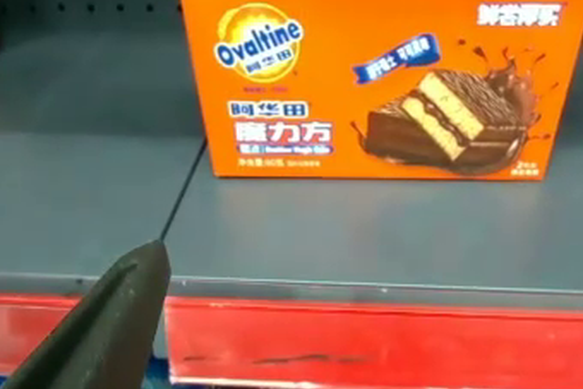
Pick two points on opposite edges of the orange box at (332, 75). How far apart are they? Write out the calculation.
Real size ≈ 17.2 cm
Endpoints: (196, 75), (571, 75)
Apparent size = 571 − 196 = 375 px
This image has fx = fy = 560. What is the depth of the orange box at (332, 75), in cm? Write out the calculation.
Distance from the camera = focal length × real size / apparent size = 560 × 17.2 / 375 = 25.7 cm
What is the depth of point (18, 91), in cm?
38.5
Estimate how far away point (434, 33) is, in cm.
24.5
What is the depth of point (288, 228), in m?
0.270
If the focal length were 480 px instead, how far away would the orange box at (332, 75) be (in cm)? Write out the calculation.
Distance from the camera = focal length × real size / apparent size = 480 × 17.2 / 375 = 22.0 cm
